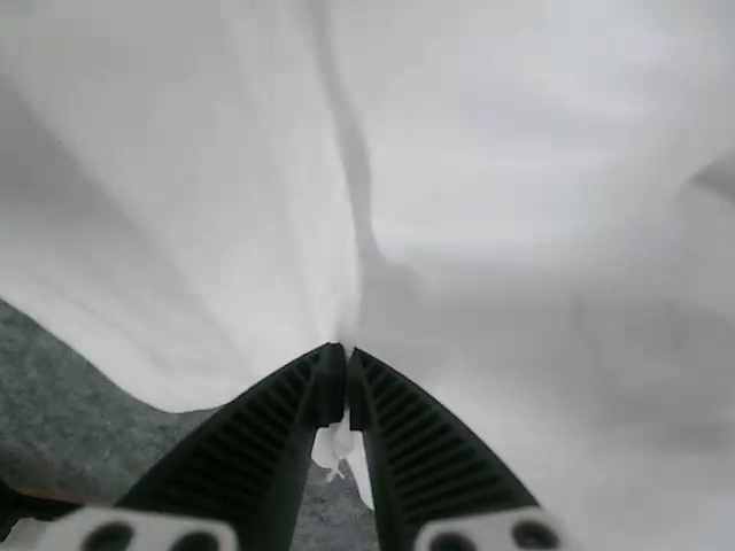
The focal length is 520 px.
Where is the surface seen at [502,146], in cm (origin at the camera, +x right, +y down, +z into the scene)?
(3.0, -3.1, 12.4)

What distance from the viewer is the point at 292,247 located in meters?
0.137

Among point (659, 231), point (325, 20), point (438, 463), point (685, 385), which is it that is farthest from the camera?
point (685, 385)

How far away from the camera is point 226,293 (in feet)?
0.480

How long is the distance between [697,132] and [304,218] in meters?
0.095

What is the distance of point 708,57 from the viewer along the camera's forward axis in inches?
4.33

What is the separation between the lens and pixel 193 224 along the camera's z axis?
0.448 ft

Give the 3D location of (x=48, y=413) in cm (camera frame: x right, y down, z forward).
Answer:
(-12.5, 5.2, 19.7)

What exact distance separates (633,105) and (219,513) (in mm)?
117

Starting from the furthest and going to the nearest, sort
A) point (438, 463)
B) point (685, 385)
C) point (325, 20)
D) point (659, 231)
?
1. point (685, 385)
2. point (659, 231)
3. point (325, 20)
4. point (438, 463)

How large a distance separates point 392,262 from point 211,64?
64mm

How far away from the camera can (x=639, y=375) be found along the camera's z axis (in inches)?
6.22

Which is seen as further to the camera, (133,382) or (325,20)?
(133,382)

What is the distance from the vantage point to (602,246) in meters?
0.139

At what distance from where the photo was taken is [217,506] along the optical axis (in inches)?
3.19

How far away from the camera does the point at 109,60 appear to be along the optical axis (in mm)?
122

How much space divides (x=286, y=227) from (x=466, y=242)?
0.047 metres

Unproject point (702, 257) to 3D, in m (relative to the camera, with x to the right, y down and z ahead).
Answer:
(0.085, -0.005, 0.137)

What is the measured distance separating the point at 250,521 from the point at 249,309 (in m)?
0.076

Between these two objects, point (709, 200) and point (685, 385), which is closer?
point (709, 200)

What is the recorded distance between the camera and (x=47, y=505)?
0.766ft

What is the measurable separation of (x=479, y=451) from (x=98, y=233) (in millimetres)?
119

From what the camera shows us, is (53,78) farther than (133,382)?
No
